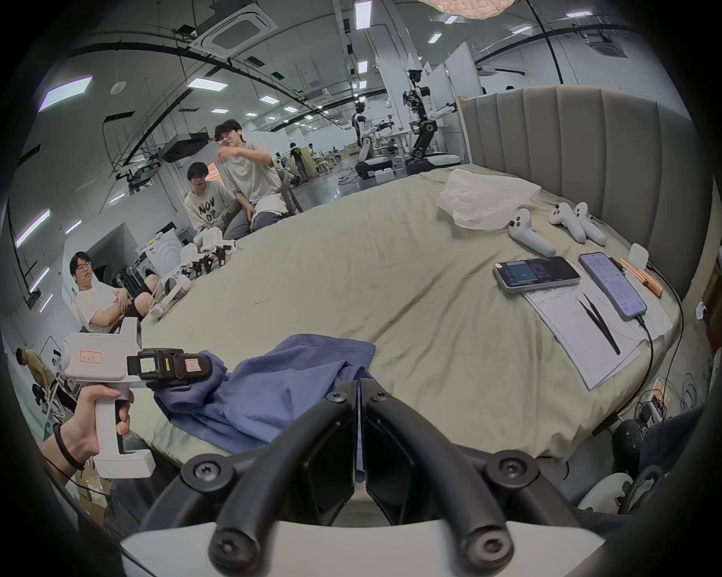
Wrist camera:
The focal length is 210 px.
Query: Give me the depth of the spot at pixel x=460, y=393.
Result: Estimated at 20 cm.
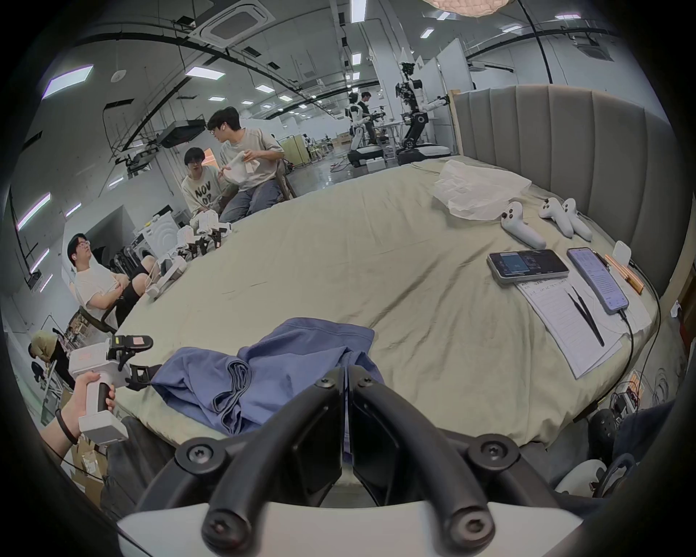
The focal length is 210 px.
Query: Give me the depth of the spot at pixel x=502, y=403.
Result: Estimated at 15 cm.
